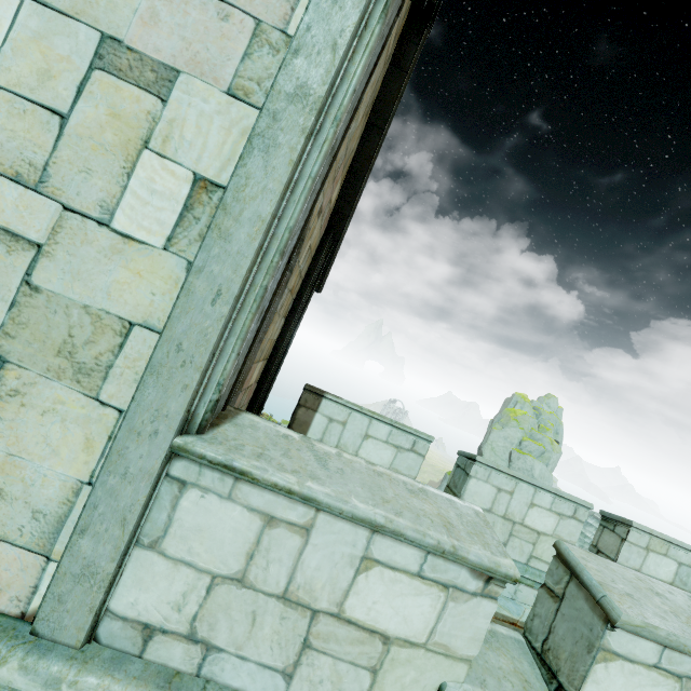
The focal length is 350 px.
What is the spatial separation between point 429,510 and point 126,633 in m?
1.89

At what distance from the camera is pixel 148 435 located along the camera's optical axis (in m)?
1.86

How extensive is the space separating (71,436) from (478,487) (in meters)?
5.56

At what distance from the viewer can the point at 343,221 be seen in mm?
7223

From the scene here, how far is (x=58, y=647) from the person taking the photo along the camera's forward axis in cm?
183

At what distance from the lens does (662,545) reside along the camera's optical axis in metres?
5.96

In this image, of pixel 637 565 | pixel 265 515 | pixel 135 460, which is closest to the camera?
pixel 135 460

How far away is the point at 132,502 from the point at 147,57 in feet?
7.92

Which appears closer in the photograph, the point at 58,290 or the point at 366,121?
the point at 58,290

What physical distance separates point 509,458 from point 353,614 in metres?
44.8

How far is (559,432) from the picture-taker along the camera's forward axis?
54.9m

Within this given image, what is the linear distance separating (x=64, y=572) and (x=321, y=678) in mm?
1564

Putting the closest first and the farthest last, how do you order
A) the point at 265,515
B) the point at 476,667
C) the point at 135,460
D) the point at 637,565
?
the point at 135,460 < the point at 265,515 < the point at 476,667 < the point at 637,565

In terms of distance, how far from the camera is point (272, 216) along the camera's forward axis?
1.91m

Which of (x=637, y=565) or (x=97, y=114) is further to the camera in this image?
(x=637, y=565)

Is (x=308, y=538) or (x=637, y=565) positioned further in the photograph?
(x=637, y=565)

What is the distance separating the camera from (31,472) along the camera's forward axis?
187 centimetres

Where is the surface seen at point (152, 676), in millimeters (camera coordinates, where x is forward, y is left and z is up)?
(1881, 1049, -1802)

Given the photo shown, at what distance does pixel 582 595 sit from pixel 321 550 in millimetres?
1913

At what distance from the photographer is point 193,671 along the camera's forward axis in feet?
6.45

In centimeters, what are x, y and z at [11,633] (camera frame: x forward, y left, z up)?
(180, 174, -150)

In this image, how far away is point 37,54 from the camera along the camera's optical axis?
1832 mm

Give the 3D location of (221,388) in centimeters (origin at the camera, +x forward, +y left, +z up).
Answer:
(201, 72, -25)
